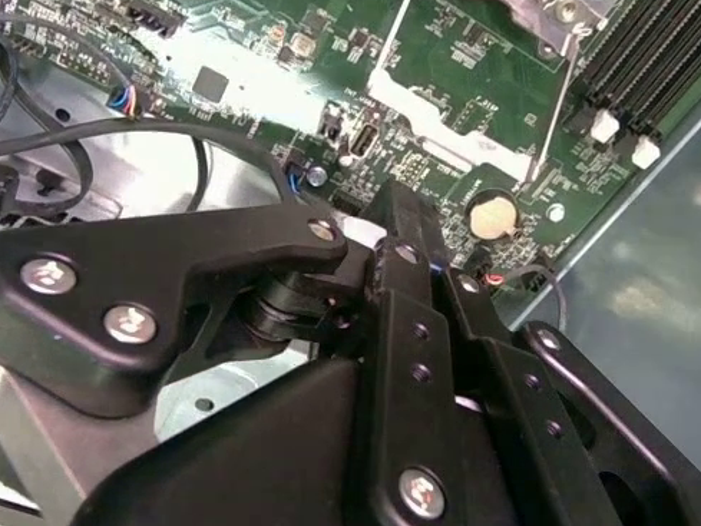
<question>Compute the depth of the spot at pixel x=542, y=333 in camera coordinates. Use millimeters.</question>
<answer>122 mm</answer>
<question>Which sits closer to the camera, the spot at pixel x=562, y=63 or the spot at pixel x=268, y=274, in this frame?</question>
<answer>The spot at pixel x=268, y=274</answer>
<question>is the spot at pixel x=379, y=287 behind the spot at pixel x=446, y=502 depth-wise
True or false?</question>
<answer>True</answer>
